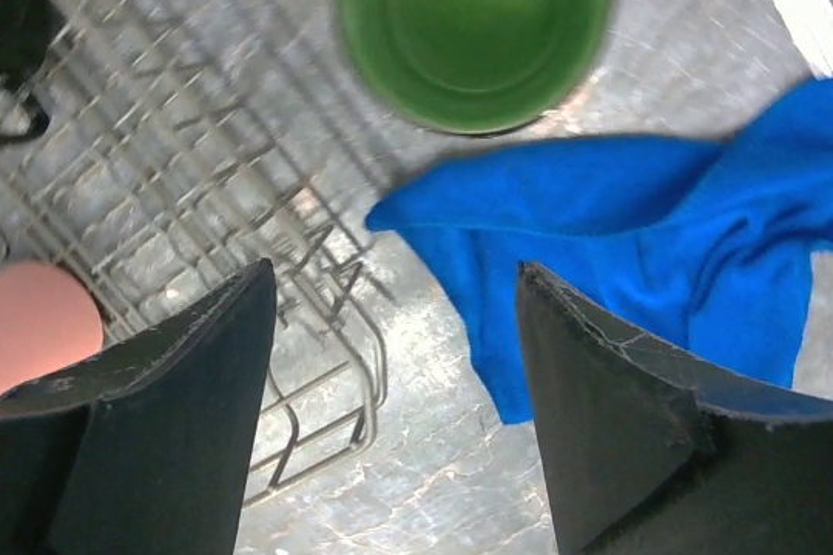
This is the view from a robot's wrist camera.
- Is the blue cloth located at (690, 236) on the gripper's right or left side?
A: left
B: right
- B
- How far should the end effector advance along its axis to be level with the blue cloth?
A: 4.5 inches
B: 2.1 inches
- A
